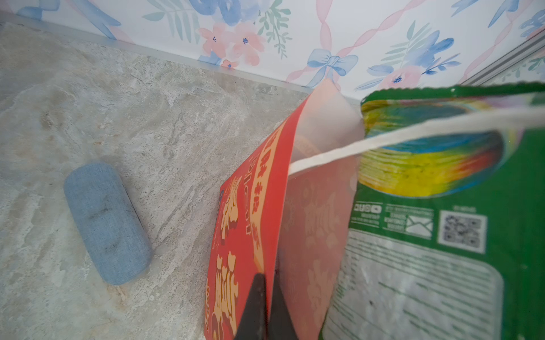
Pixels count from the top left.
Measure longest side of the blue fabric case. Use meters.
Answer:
roughly 0.157 m
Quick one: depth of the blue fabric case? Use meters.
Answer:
roughly 0.242 m
